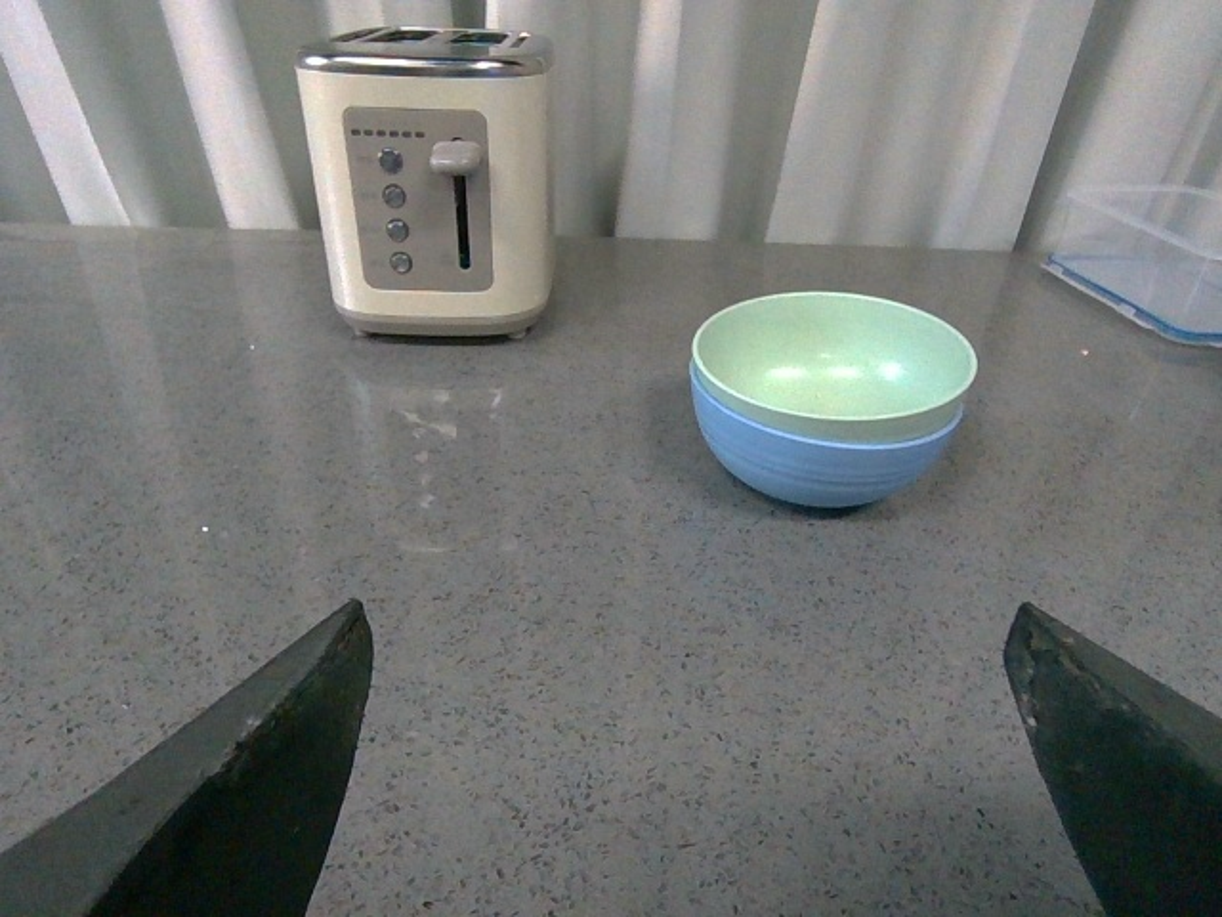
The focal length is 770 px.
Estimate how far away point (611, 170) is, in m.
0.74
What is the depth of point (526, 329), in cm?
54.1
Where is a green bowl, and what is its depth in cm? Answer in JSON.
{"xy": [842, 367], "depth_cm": 44.1}
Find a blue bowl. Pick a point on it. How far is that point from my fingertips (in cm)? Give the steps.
Where the fingertips would meet: at (676, 630), depth ≈ 10.2 cm
Blue bowl: at (787, 467), depth ≈ 35.3 cm
Forward = object depth - fingertip depth = 35.3 - 10.2 = 25.1 cm
Right of the fingertips ≈ 7.3 cm
Down from the fingertips ≈ -2.3 cm
Straight-line distance = sqrt(forward^2 + right^2 + down^2) = sqrt(25.1^2 + 7.3^2 + (-2.3)^2) = 26.2 cm
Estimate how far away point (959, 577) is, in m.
0.34
